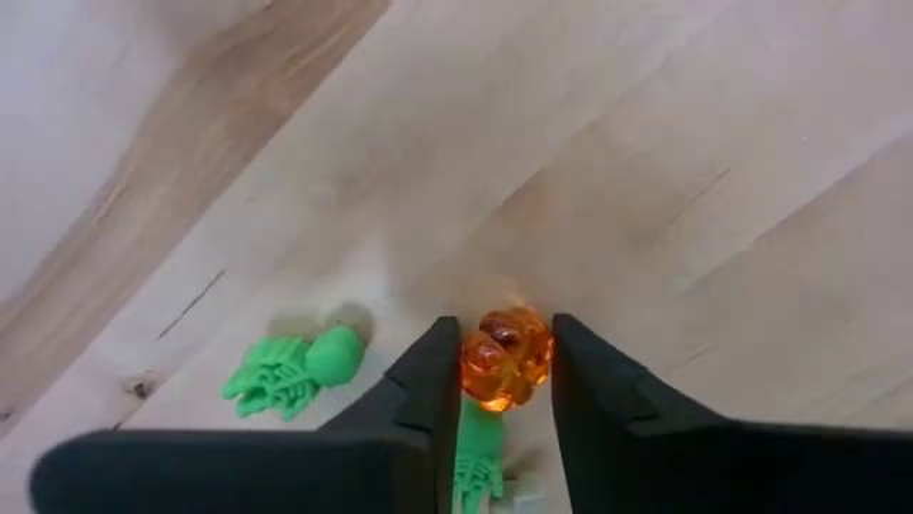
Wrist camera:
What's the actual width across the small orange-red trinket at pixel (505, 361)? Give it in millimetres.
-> 23 millimetres.
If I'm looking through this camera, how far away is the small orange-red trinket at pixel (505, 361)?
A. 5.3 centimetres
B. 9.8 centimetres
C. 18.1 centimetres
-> B. 9.8 centimetres
